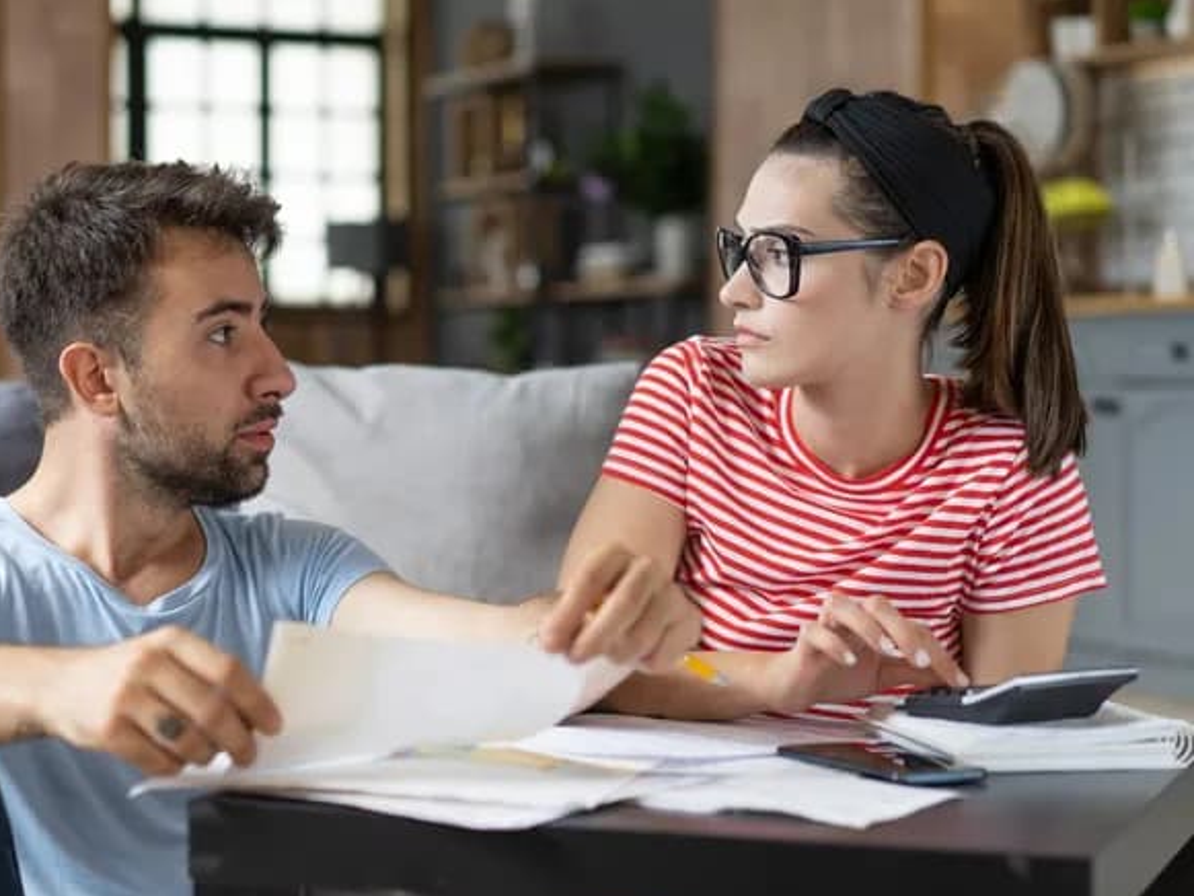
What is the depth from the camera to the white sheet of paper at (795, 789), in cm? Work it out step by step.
Opposite edges: (635, 800), (956, 793)
Real span across the view ≈ 19.0 cm
Span in the image = √((956 - 635)² + (800 - 793)²) = 321 px
Focal length ≈ 2070 px
Depth = focal length · real span / span in the image = 2070 · 19.0 / 321 = 122.5 cm
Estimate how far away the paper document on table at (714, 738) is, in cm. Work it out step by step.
Opposite edges: (526, 738), (871, 738)
Real span across the view ≈ 23.8 cm
Span in the image = 871 - 526 = 345 px
Depth = focal length · real span / span in the image = 2070 · 23.8 / 345 = 142.8 cm
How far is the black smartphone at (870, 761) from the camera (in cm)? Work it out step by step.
Opposite edges: (784, 746), (982, 782)
Real span across the view ≈ 12.8 cm
Span in the image = √((982 - 784)² + (782 - 746)²) = 201 px
Depth = focal length · real span / span in the image = 2070 · 12.8 / 201 = 131.8 cm
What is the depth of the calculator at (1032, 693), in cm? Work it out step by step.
Opposite edges: (896, 707), (1130, 683)
Real span across the view ≈ 16.2 cm
Span in the image = √((1130 - 896)² + (707 - 683)²) = 235 px
Depth = focal length · real span / span in the image = 2070 · 16.2 / 235 = 142.7 cm
